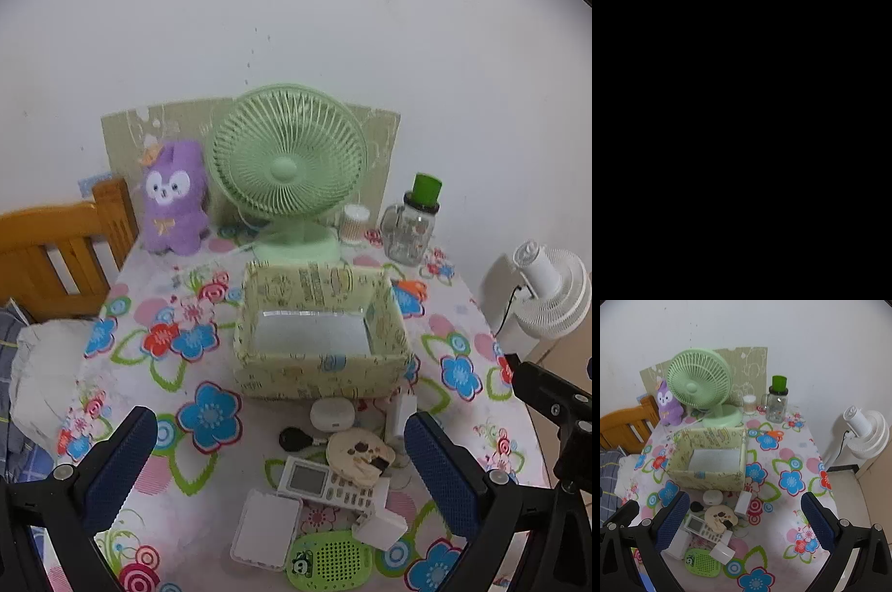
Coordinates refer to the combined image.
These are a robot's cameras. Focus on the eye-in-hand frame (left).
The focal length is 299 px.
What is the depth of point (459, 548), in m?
0.235
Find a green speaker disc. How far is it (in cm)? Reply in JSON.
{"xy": [331, 560], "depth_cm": 24.0}
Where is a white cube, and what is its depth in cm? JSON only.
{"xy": [383, 527], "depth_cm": 23.7}
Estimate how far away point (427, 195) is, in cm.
45.4
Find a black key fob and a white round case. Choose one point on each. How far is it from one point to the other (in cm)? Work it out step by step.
Black key fob: at (293, 438), depth ≈ 33.6 cm
White round case: at (332, 415), depth ≈ 33.7 cm
Difference in the image plane ≈ 5.4 cm
Depth difference = 33.7 - 33.6 = 0.1 cm
Total distance = sqrt(difference in the image plane^2 + depth difference^2) = sqrt(5.4^2 + 0.1^2) = 5.4 cm
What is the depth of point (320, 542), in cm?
25.3
